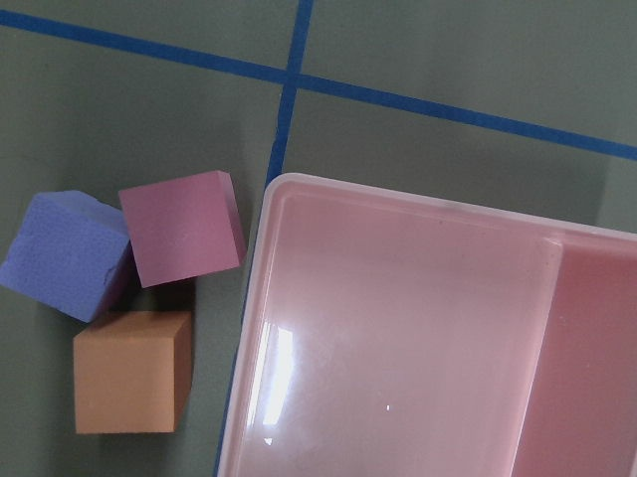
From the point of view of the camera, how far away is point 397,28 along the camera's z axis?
32.7 centimetres

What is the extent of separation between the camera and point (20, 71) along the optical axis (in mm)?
309

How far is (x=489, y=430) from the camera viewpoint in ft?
1.199

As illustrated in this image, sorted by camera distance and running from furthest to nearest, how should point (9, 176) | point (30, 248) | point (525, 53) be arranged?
point (525, 53)
point (9, 176)
point (30, 248)

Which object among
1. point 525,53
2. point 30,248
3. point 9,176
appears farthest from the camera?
point 525,53

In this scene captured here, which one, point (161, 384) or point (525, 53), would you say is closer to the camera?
point (161, 384)

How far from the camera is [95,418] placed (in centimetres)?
28.2

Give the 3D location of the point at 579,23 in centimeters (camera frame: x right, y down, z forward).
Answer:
(19.3, -15.8, 33.8)

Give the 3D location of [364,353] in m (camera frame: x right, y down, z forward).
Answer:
(0.035, 0.089, 0.350)

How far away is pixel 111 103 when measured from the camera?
31.6 cm

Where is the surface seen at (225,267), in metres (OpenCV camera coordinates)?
(-0.056, 0.019, 0.276)

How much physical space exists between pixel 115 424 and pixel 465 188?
11.33 inches

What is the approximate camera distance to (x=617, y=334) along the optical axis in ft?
0.974

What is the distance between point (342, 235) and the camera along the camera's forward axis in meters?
0.339

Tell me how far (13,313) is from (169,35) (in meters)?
0.225

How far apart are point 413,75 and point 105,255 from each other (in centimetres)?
24.1

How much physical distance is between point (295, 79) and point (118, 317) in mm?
208

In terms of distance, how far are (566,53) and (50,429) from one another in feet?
1.554

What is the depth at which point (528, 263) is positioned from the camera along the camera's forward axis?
35.4cm

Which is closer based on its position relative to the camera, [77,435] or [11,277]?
[11,277]

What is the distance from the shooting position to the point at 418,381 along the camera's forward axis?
0.356 meters

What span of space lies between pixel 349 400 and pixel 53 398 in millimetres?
219

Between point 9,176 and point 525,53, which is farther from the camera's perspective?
point 525,53
